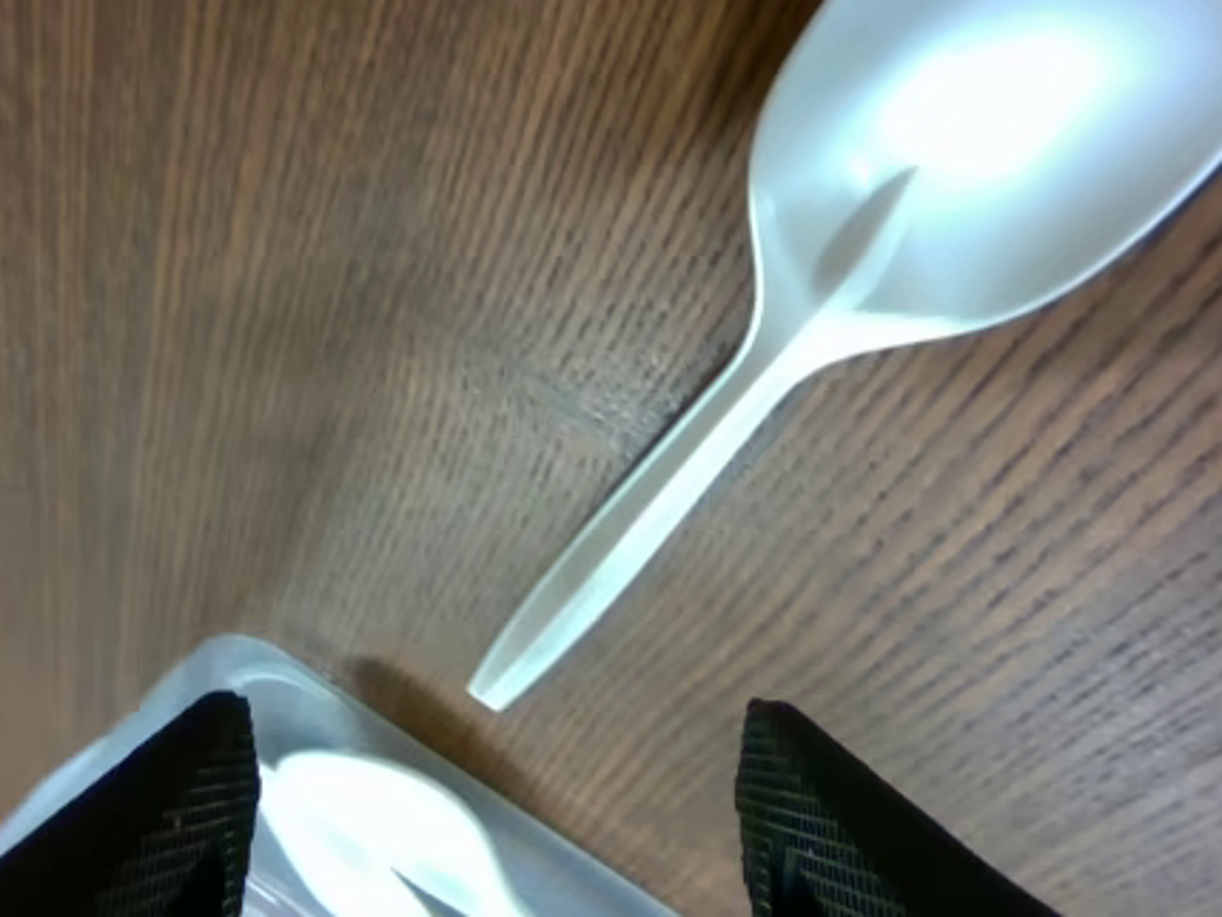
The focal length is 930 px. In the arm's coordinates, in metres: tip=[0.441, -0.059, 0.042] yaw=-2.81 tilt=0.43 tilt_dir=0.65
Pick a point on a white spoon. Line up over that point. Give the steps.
White spoon: at (1058, 38)
Spot straight below the gripper: (642, 462)
Gap right in the image ≈ 0.036 m
Gap up in the image ≈ 0.063 m
Image right, in the arm's axes = (cos(yaw), sin(yaw)) = (cos(-2.81), sin(-2.81)) = (-0.946, -0.326)
Image up, in the arm's axes = (-sin(yaw), cos(yaw)) = (0.326, -0.946)
Move = gap right × image right + gap up × image up = 0.036 × (-0.946, -0.326) + 0.063 × (0.326, -0.946) = (-0.014, -0.071) m
Goal = tip + move = (0.441, -0.059) + (-0.014, -0.071) = (0.427, -0.130) m
Length of the move = √((-0.014)² + (-0.071)²) = 0.072 m
Lined up before the move (within 0.02 m)? 0.072 ≥ 0.02, so no
